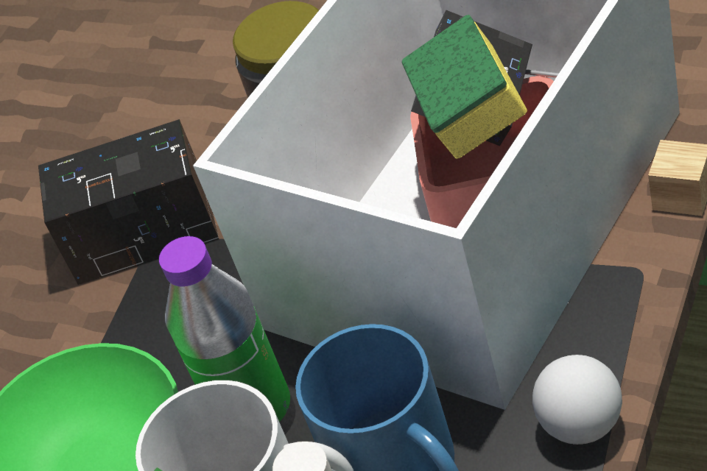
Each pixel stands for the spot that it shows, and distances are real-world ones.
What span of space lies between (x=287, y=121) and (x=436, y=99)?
0.364ft

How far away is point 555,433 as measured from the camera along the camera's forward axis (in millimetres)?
958

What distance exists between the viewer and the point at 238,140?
1.016 m

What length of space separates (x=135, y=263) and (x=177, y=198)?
0.234ft

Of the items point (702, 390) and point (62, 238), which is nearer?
point (62, 238)

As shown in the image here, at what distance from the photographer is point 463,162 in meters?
1.173

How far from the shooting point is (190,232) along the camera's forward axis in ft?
3.849

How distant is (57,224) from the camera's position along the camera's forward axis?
1.138 metres

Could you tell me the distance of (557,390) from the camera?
948mm

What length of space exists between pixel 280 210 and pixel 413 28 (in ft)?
0.878

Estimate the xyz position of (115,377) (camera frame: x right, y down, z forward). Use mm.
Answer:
(-168, 101, 1077)

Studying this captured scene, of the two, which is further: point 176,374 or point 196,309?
point 176,374

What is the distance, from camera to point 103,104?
133.5cm

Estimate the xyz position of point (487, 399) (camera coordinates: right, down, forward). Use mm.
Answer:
(89, 109, 1015)

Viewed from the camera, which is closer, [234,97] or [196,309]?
[196,309]

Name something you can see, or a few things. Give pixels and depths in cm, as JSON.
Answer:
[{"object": "sponge", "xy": [462, 87], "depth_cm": 100.8}, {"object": "bottle", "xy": [219, 326], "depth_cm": 95.0}]

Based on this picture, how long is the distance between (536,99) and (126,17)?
0.449m

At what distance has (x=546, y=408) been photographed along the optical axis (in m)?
0.952
